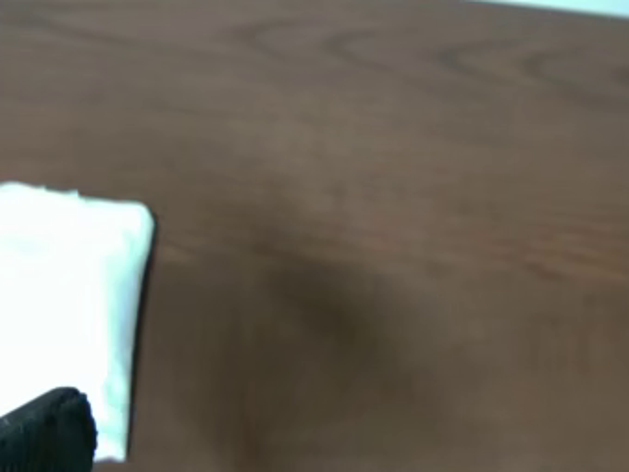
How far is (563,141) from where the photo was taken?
0.528 metres

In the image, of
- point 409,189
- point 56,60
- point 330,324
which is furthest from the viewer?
point 56,60

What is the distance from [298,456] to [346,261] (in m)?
0.139

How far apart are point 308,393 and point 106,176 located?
22.5 cm

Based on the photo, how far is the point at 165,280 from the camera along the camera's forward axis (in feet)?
1.401

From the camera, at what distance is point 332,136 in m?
0.509

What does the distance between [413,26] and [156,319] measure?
1.259ft

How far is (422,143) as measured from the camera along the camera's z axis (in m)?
0.513

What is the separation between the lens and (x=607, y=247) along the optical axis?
0.468 m

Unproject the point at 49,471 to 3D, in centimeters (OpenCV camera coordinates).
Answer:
(-3.6, 3.2, 8.9)

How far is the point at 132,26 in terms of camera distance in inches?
22.16

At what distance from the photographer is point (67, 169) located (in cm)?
47.1

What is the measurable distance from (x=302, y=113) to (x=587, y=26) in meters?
0.351

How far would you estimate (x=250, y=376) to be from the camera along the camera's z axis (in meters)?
0.395

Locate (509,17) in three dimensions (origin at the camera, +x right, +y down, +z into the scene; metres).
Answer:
(0.212, -0.236, 0.620)

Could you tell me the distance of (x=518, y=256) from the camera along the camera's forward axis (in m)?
0.457

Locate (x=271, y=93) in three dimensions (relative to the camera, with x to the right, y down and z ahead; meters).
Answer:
(-0.037, -0.126, 0.530)

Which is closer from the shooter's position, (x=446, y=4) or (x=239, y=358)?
(x=239, y=358)

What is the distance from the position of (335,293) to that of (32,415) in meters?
0.349

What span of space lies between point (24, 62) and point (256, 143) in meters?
0.211

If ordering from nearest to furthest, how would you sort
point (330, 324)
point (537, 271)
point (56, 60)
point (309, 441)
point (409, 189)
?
point (309, 441), point (330, 324), point (537, 271), point (409, 189), point (56, 60)

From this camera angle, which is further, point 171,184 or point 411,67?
point 411,67

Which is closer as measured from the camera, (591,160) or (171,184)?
(171,184)
